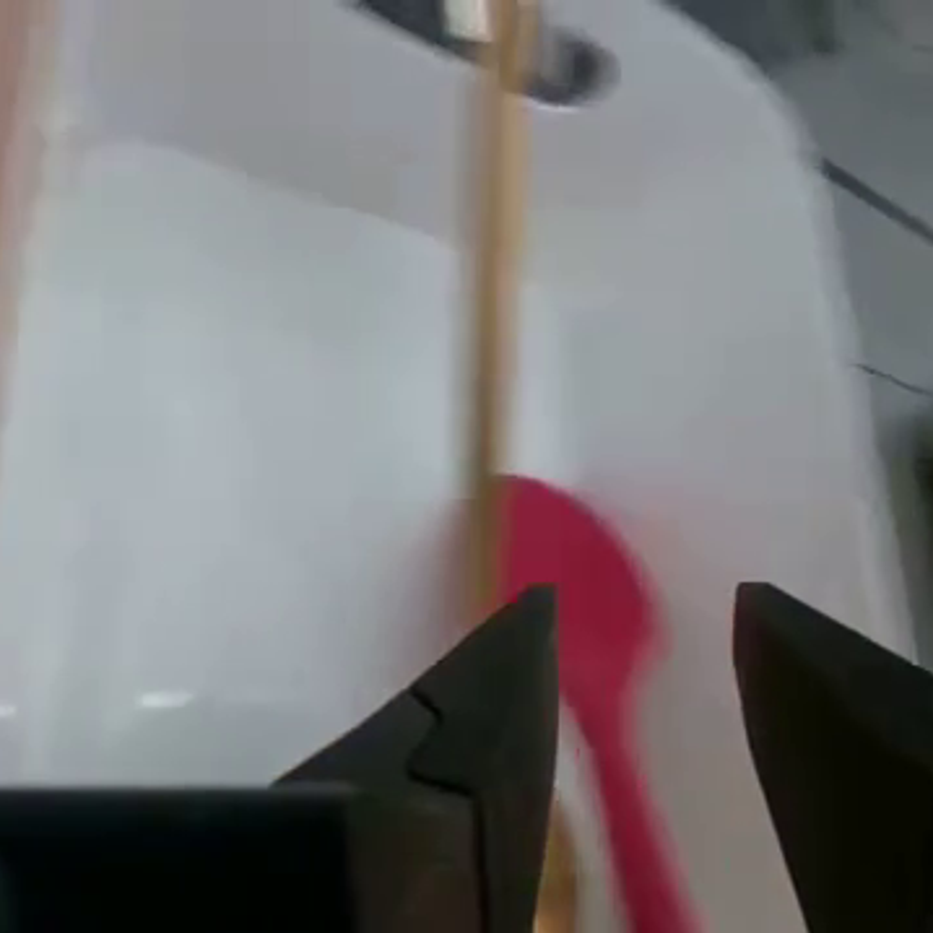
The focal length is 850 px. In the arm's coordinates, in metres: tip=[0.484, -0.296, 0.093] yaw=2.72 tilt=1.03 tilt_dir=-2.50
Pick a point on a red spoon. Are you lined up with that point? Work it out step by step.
Red spoon: pixel (562, 549)
Spot straight below the gripper: (364, 716)
Offset right in the image ≈ 0.038 m
Offset up in the image ≈ 0.040 m
Image right, in the arm's axes = (cos(yaw), sin(yaw)) = (cos(2.72), sin(2.72)) = (-0.912, 0.409)
Image up, in the arm's axes = (-sin(yaw), cos(yaw)) = (-0.409, -0.912)
Move = offset right × image right + offset up × image up = 0.038 × (-0.912, 0.409) + 0.040 × (-0.409, -0.912) = (-0.051, -0.021) m
Goal = tip + move = (0.484, -0.296) + (-0.051, -0.021) = (0.433, -0.317) m
Length of the move = √((-0.051)² + (-0.021)²) = 0.055 m
Lined up (within 0.02 m)? 0.055 ≥ 0.02, so no
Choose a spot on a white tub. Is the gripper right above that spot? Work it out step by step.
White tub: pixel (209, 606)
Spot straight below the gripper: (364, 716)
Offset right in the image ≈ -0.033 m
Offset up in the image ≈ 0.014 m
Image right, in the arm's axes = (cos(yaw), sin(yaw)) = (cos(2.72), sin(2.72)) = (-0.912, 0.409)
Image up, in the arm's axes = (-sin(yaw), cos(yaw)) = (-0.409, -0.912)
Move = offset right × image right + offset up × image up = -0.033 × (-0.912, 0.409) + 0.014 × (-0.409, -0.912) = (0.024, -0.026) m
Goal = tip + move = (0.484, -0.296) + (0.024, -0.026) = (0.508, -0.322) m
Length of the move = √(0.024² + (-0.026)²) = 0.035 m
Lined up (within 0.02 m)? 0.035 ≥ 0.02, so no
